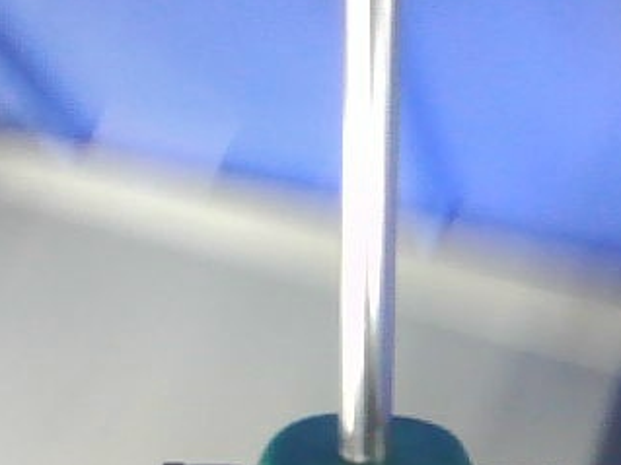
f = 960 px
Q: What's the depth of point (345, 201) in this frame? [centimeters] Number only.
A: 10.4
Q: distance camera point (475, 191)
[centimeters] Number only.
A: 25.7
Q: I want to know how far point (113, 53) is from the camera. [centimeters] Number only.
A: 27.8
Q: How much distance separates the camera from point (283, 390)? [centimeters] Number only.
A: 27.4
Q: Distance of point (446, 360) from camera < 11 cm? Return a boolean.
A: false
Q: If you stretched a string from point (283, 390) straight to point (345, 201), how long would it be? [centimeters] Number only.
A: 17.7
